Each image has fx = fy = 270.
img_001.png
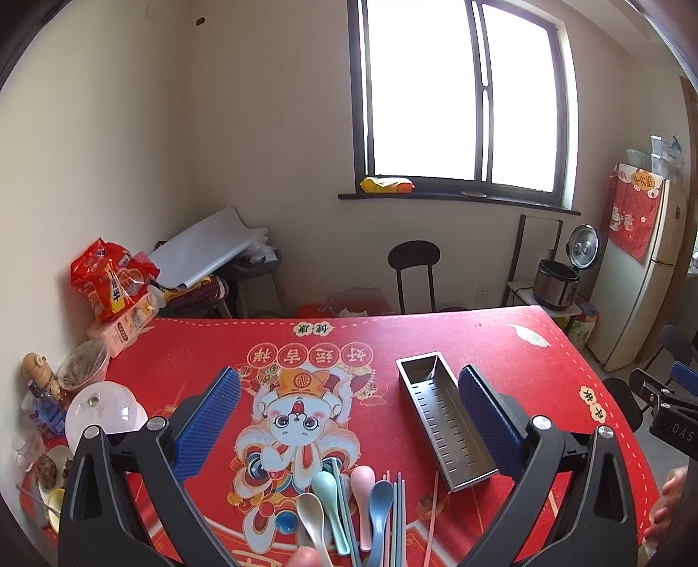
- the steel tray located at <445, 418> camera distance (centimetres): 42.5
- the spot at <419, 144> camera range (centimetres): 123.1
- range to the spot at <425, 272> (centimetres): 143.1
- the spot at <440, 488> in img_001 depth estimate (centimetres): 30.9
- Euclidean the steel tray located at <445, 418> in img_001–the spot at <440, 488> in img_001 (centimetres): 14.0
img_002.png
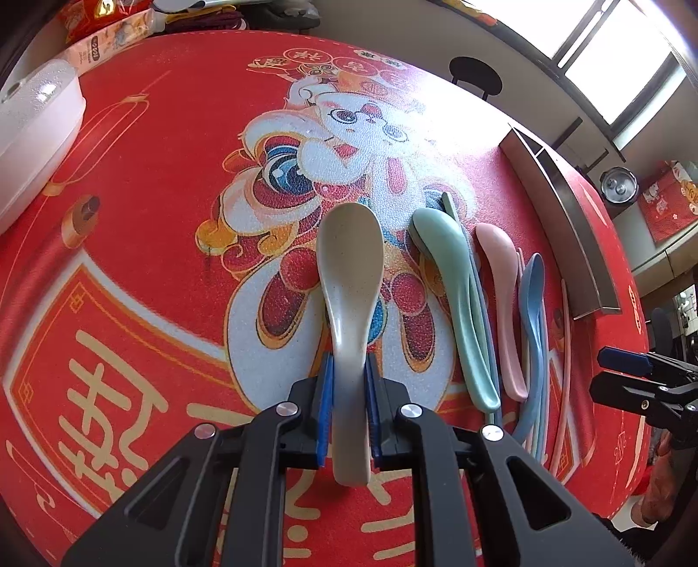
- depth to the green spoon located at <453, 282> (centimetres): 15.9
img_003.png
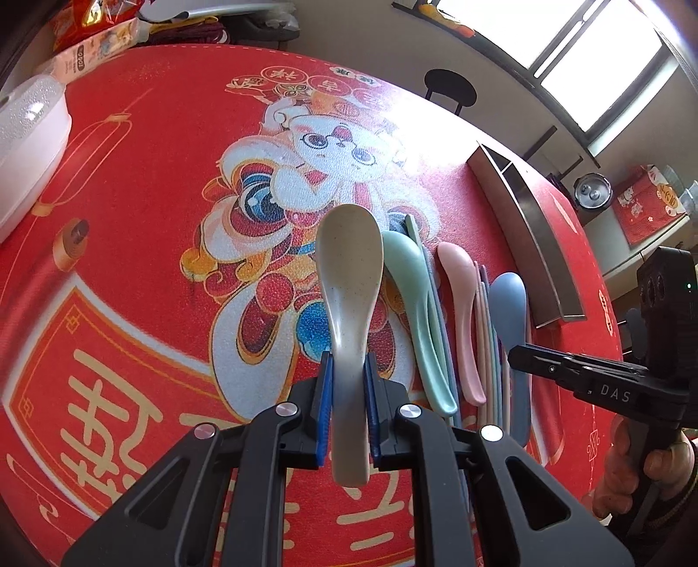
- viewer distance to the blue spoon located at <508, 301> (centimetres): 18.8
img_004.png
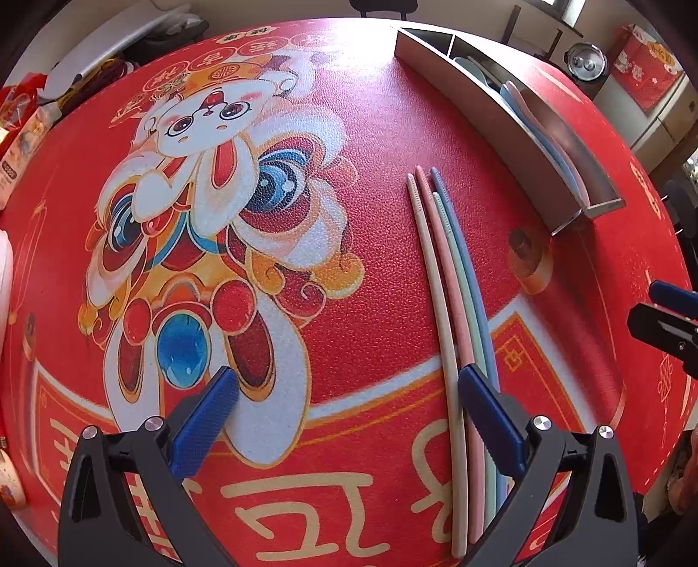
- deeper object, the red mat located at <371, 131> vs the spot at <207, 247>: red mat located at <371, 131>
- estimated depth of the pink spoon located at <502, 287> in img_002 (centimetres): 17.3
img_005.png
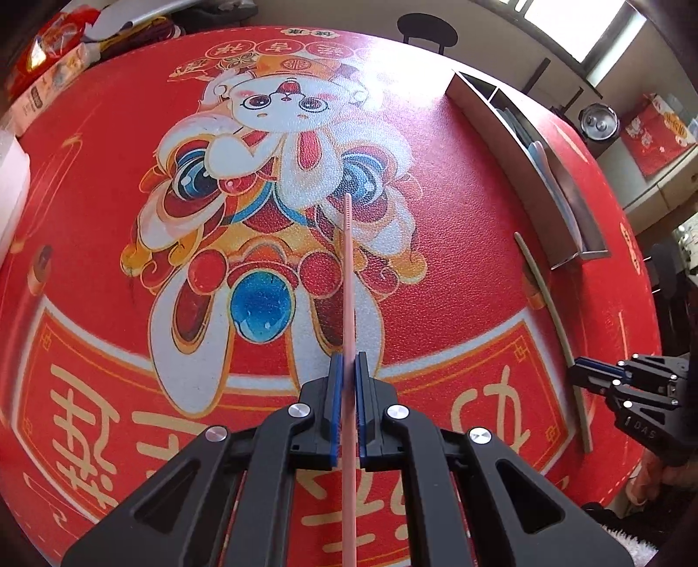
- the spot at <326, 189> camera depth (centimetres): 17.1
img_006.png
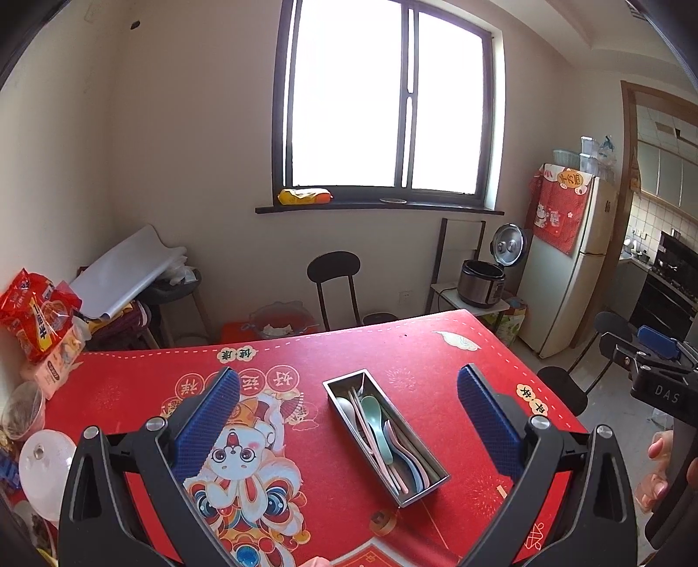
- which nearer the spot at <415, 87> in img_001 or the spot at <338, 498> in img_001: spot at <338, 498> in img_001
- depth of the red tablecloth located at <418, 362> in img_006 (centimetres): 61.8
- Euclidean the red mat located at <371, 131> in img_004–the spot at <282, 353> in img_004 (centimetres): 15.8
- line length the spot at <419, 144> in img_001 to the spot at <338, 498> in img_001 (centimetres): 147.2
